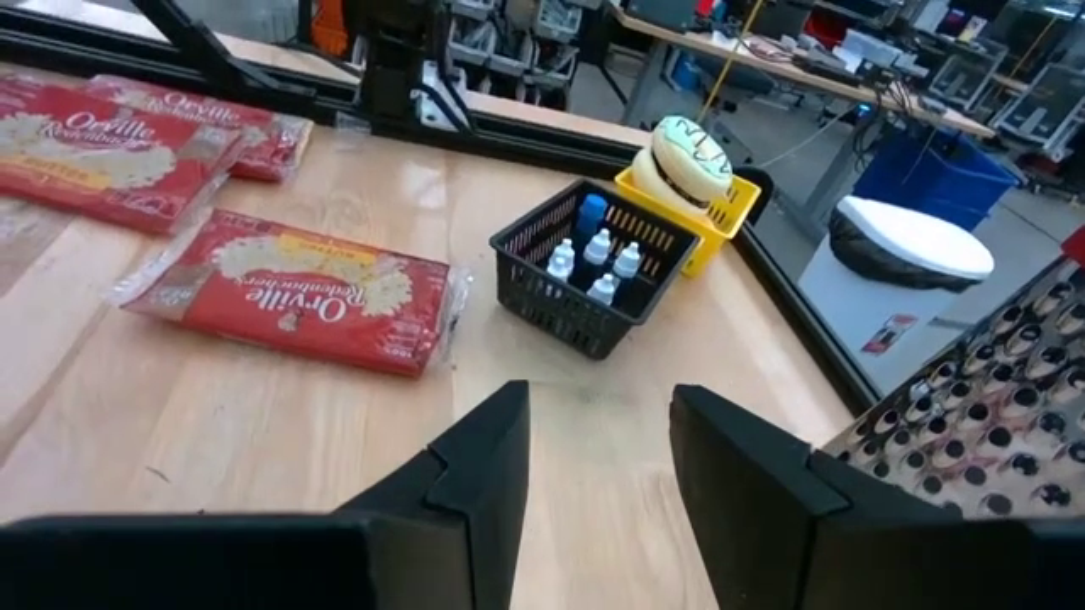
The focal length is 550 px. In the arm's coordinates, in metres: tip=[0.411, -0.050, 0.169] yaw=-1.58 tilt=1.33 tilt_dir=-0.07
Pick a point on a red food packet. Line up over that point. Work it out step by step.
Red food packet: pixel (104, 160)
Spot straight below the gripper: below the picture
Error right in the picture ≈ -0.283 m
Error up in the picture ≈ 0.274 m
Picture right, in the arm's axes = (cos(yaw), sin(yaw)) = (cos(-1.58), sin(-1.58)) = (-0.009, -1.000)
Picture up, in the arm's axes = (-sin(yaw), cos(yaw)) = (1.000, -0.009)
Move = error right × picture right + error up × picture up = -0.283 × (-0.009, -1.000) + 0.274 × (1.000, -0.009) = (0.277, 0.281) m
Goal = tip + move = (0.411, -0.050) + (0.277, 0.281) = (0.688, 0.231) m
Distance to move = √(0.277² + 0.281²) = 0.395 m
Lined up before the move (within 0.02 m)? 0.395 ≥ 0.02, so no
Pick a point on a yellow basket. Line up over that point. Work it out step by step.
Yellow basket: pixel (717, 226)
Spot straight below the gripper: below the picture
Error right in the picture ≈ 0.172 m
Error up in the picture ≈ 0.362 m
Picture right, in the arm's axes = (cos(yaw), sin(yaw)) = (cos(-1.58), sin(-1.58)) = (-0.009, -1.000)
Picture up, in the arm's axes = (-sin(yaw), cos(yaw)) = (1.000, -0.009)
Move = error right × picture right + error up × picture up = 0.172 × (-0.009, -1.000) + 0.362 × (1.000, -0.009) = (0.360, -0.175) m
Goal = tip + move = (0.411, -0.050) + (0.360, -0.175) = (0.771, -0.225) m
Distance to move = √(0.360² + (-0.175)²) = 0.400 m
Lined up before the move (within 0.02 m)? 0.400 ≥ 0.02, so no
